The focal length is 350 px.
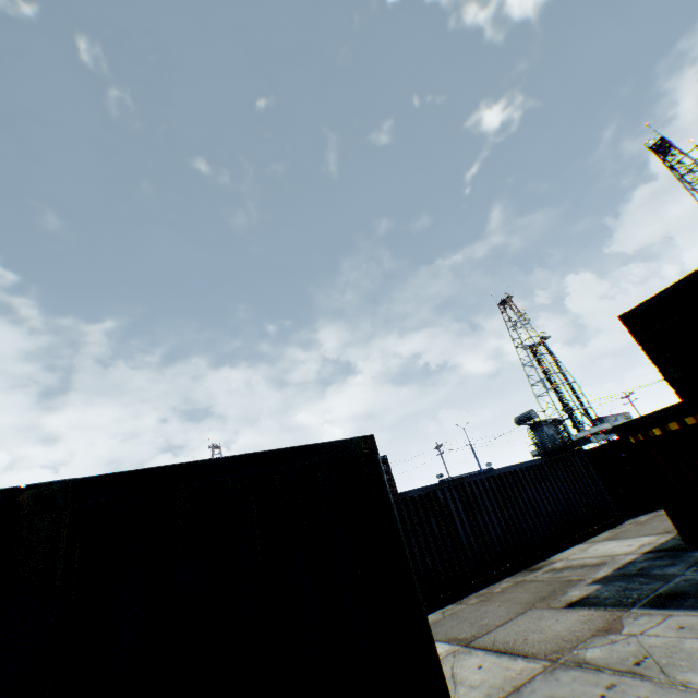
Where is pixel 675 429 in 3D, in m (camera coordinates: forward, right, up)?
(8.60, 8.05, -1.98)

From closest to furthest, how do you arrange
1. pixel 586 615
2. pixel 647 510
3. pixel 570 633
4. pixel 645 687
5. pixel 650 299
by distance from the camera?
pixel 645 687 < pixel 570 633 < pixel 586 615 < pixel 650 299 < pixel 647 510

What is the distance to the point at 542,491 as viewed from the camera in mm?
12953

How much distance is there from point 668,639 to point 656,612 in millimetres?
1091

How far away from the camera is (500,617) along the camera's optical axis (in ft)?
23.9

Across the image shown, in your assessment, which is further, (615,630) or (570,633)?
(570,633)

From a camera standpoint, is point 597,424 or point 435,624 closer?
point 435,624

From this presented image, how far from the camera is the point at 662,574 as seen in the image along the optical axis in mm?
7008

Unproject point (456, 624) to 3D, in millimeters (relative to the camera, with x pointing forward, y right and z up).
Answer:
(7676, 2363, -6057)

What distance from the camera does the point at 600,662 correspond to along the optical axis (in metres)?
4.55

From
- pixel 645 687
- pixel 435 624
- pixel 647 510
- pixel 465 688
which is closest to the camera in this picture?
pixel 645 687

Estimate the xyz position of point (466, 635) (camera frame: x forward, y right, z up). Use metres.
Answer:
(6.87, 2.31, -5.63)

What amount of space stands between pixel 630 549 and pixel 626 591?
3.89 meters

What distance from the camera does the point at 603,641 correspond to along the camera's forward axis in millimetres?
5047

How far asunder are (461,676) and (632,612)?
9.96ft

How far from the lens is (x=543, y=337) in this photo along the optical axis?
65.3 m

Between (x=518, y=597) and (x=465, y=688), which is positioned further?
(x=518, y=597)

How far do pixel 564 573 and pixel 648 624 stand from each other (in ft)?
14.9

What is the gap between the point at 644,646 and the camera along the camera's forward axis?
15.2 ft

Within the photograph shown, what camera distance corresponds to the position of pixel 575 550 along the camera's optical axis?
37.6 feet

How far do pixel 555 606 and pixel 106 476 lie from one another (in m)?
8.51

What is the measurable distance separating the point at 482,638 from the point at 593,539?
28.1ft

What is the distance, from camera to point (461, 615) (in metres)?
8.16
